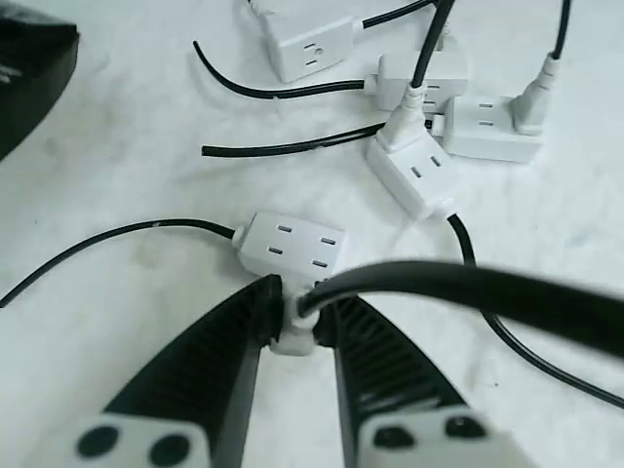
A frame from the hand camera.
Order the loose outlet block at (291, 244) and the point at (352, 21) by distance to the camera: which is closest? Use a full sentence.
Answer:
Of the two, the loose outlet block at (291, 244) and the point at (352, 21), the one nearest the camera is the loose outlet block at (291, 244).
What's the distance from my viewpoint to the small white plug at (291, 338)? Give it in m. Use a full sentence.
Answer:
In this image, the depth of the small white plug at (291, 338) is roughly 0.128 metres.
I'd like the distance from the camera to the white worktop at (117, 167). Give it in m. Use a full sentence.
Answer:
The distance from the camera to the white worktop at (117, 167) comes out to 0.248 metres.
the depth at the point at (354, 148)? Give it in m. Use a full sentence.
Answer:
The point at (354, 148) is at a depth of 0.247 metres.
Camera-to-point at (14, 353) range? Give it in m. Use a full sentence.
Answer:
By my estimate, the point at (14, 353) is 0.205 metres from the camera.
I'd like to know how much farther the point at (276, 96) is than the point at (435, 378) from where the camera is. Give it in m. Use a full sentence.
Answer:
The depth of the point at (276, 96) exceeds that of the point at (435, 378) by 0.157 metres.
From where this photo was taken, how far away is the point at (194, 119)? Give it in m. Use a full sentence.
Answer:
In camera coordinates, the point at (194, 119) has a depth of 0.260 metres.
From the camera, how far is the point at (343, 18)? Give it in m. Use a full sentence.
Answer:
From the lens, the point at (343, 18) is about 0.250 metres away.
